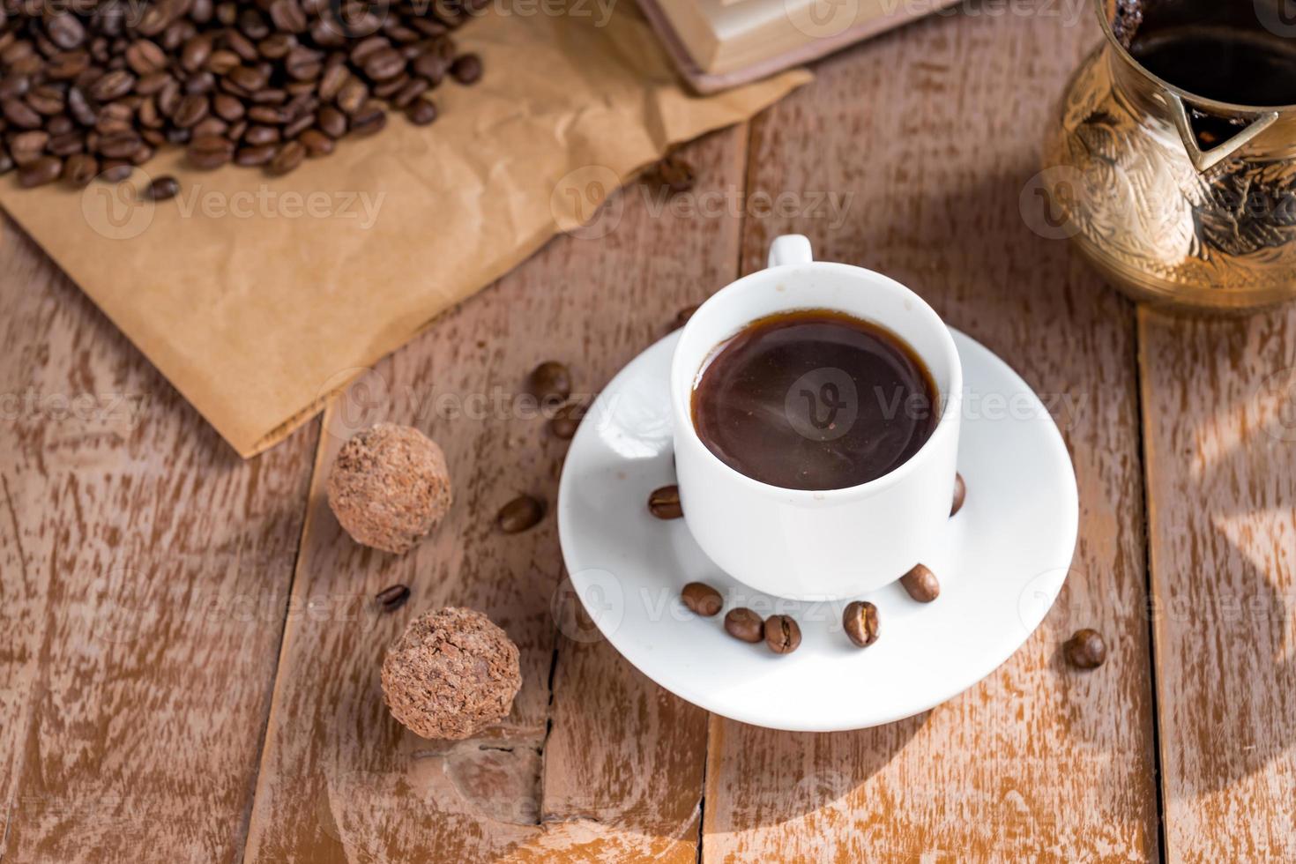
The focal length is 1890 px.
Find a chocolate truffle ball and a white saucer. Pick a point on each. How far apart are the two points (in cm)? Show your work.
Chocolate truffle ball: pixel (451, 674), depth ≈ 45.1 cm
White saucer: pixel (827, 665), depth ≈ 43.9 cm
Gap across the image ≈ 8.9 cm
Depth gap = 45.1 - 43.9 = 1.2 cm
Straight-line distance = √(gap across the image² + depth gap²) = √(8.9² + 1.2²) = 9.0 cm
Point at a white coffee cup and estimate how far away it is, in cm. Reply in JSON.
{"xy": [829, 517], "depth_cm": 41.3}
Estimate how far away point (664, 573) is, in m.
0.458
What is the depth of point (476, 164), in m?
0.566
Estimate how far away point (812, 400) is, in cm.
43.6
